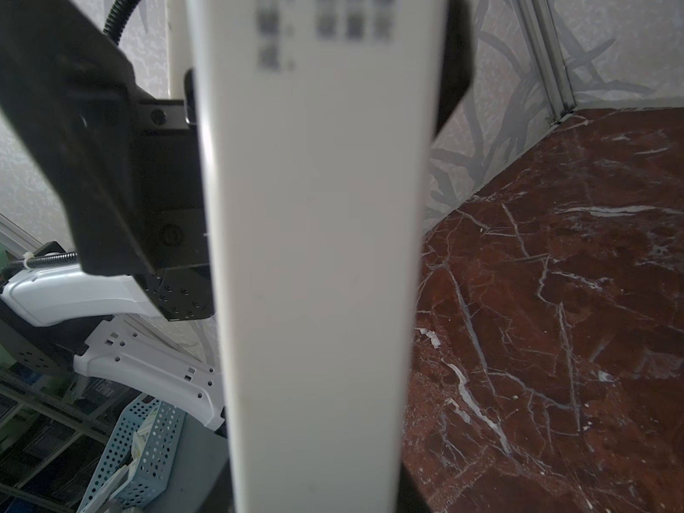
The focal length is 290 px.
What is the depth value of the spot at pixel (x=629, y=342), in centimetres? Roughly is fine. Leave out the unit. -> 32
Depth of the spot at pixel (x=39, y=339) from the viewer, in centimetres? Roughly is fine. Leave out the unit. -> 26
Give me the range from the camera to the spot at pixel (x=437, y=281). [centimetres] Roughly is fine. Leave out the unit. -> 53
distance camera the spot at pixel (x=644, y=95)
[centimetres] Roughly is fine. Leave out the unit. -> 55
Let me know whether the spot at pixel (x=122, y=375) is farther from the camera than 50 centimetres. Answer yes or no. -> No.
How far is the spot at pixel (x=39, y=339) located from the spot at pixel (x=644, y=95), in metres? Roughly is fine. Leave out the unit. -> 0.92
